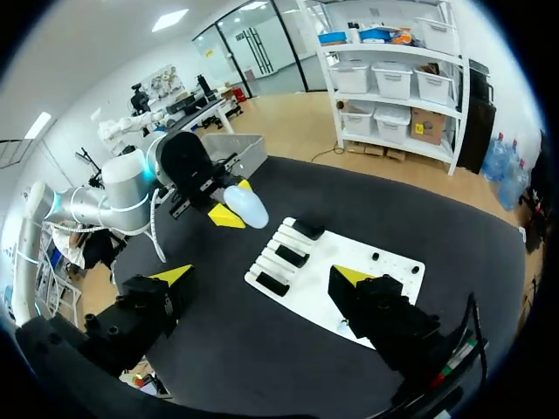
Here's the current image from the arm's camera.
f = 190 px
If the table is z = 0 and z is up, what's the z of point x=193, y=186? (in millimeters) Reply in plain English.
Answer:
Point x=193, y=186 is 188 mm above the table.
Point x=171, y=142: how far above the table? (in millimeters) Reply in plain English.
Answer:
Point x=171, y=142 is 257 mm above the table.
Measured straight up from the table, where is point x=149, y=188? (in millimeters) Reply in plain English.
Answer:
Measured up from the table, point x=149, y=188 is at 188 mm.
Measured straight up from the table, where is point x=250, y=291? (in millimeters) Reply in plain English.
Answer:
Measured up from the table, point x=250, y=291 is at 0 mm.
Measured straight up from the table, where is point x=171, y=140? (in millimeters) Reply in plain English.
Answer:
Measured up from the table, point x=171, y=140 is at 260 mm.
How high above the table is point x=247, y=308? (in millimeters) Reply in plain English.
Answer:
Measured up from the table, point x=247, y=308 is at 0 mm.
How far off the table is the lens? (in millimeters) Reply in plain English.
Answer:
The camera is 313 mm above the table.
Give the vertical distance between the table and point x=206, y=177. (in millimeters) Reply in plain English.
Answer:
Relative to the table, the height of point x=206, y=177 is 186 mm.
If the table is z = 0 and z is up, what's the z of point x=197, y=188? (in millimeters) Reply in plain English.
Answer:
Measured up from the table, point x=197, y=188 is at 184 mm.
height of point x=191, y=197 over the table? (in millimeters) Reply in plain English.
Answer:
Point x=191, y=197 is 183 mm above the table.
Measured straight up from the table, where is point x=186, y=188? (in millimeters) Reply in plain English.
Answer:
Relative to the table, the height of point x=186, y=188 is 192 mm.
